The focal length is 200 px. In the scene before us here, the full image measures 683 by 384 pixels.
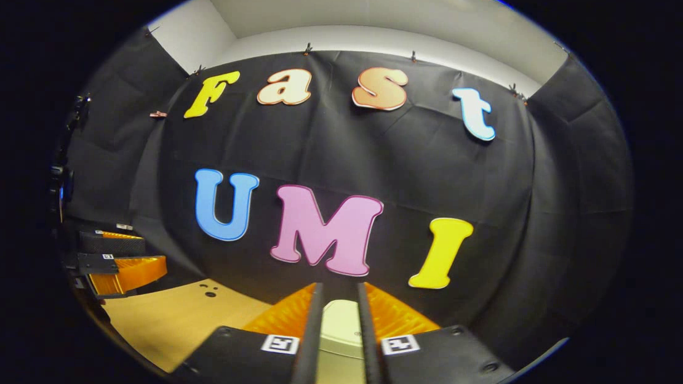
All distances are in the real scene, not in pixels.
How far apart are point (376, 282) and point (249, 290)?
0.552 meters

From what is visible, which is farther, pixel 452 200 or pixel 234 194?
pixel 234 194

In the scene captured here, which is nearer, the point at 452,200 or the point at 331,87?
the point at 452,200

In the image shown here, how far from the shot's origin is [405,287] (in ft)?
1.941

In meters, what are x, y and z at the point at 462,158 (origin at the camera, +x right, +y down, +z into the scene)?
(0.410, -0.134, 0.573)

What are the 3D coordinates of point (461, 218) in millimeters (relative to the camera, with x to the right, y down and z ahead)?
(397, 93, 561)

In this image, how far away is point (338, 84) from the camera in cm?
67.1

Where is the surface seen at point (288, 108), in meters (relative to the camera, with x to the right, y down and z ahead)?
(-0.198, -0.360, 0.664)

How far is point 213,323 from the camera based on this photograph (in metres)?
0.438

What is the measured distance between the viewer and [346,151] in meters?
0.634

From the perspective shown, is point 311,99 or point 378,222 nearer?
point 378,222

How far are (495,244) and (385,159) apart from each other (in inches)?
21.50

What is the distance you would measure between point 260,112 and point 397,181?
0.578m

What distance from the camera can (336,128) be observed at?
646 millimetres

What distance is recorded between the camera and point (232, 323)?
482 mm

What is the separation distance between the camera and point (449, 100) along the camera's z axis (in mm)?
598

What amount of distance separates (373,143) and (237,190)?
50.9cm

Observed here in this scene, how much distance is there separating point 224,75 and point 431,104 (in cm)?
93.6

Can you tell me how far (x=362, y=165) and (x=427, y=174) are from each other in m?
0.213

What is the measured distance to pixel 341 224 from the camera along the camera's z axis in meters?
0.619

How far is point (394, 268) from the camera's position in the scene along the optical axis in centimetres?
59.6
